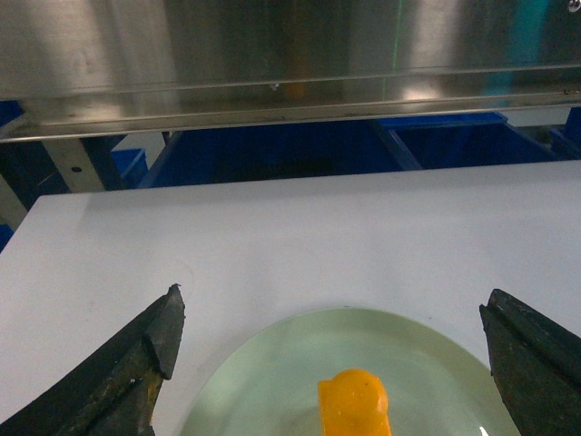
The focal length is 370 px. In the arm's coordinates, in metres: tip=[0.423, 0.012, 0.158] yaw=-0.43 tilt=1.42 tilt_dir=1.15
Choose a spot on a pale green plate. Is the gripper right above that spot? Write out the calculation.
Pale green plate: at (260, 394)
Going straight down, the gripper lands at: (327, 423)
Error right in the image ≈ -0.034 m
Error up in the image ≈ 0.034 m
Image right, in the arm's axes = (cos(yaw), sin(yaw)) = (cos(-0.43), sin(-0.43)) = (0.909, -0.417)
Image up, in the arm's axes = (-sin(yaw), cos(yaw)) = (0.417, 0.909)
Move = error right · image right + error up · image up = -0.034 · (0.909, -0.417) + 0.034 · (0.417, 0.909) = (-0.017, 0.045) m
Goal = tip + move = (0.423, 0.012) + (-0.017, 0.045) = (0.406, 0.057) m
Length of the move = √((-0.017)² + 0.045²) = 0.048 m
Lined up (within 0.02 m)? 0.048 ≥ 0.02, so no
